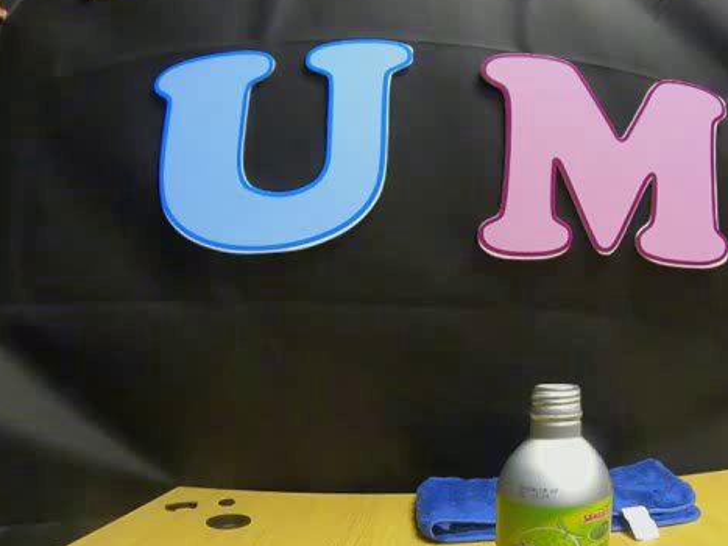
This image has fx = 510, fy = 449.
Does the spot at (331, 30) fall at a range of less than 1000 millimetres from the camera?
(A) No
(B) Yes
(B)
Distance from camera: which is greater, the spot at (187, 545) or the spot at (426, 326)?
(A) the spot at (187, 545)
(B) the spot at (426, 326)
(B)
What's the depth of the spot at (204, 290) in this frame?
(A) 605 millimetres
(B) 1093 millimetres
(C) 1976 millimetres
(A)
Range to the spot at (602, 177)?
(A) 1240 millimetres
(B) 118 millimetres
(C) 566 millimetres
(D) 258 millimetres
(C)
